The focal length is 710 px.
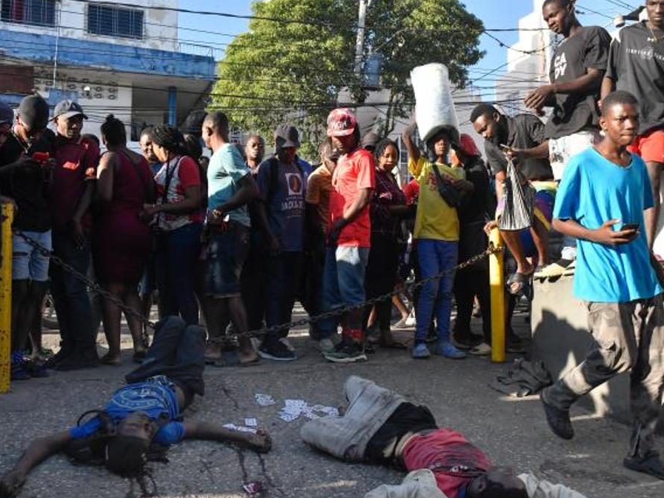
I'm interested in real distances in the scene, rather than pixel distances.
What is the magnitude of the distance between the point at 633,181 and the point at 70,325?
4.16 meters

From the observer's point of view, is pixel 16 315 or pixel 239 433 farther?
pixel 16 315

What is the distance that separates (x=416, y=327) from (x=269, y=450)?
2.65 metres

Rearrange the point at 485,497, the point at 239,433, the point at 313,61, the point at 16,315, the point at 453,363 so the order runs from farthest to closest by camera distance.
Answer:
the point at 313,61
the point at 453,363
the point at 16,315
the point at 239,433
the point at 485,497

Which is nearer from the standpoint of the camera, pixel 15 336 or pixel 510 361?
pixel 15 336

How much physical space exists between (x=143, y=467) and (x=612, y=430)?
2988 millimetres

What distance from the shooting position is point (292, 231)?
6.27 metres

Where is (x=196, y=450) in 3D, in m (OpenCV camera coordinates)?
(-0.74, 1.11, 3.86)

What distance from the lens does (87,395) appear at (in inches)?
185

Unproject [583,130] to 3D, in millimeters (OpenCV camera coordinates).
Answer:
(2015, -947, 5868)

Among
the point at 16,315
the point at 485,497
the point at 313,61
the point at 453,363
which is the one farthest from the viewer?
the point at 313,61

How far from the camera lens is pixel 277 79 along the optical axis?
923 inches

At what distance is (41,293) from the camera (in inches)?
209

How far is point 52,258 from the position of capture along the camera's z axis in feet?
16.8

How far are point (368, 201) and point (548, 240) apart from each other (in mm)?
1771

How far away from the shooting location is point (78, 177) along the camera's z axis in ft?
18.2

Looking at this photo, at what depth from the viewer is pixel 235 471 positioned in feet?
12.0

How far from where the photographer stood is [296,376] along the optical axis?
17.6ft

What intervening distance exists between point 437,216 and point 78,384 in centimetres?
333

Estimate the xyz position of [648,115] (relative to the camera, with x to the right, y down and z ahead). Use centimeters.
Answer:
(224, -94, 523)

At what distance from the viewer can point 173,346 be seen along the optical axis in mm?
4450

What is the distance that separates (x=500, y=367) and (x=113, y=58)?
2385 centimetres
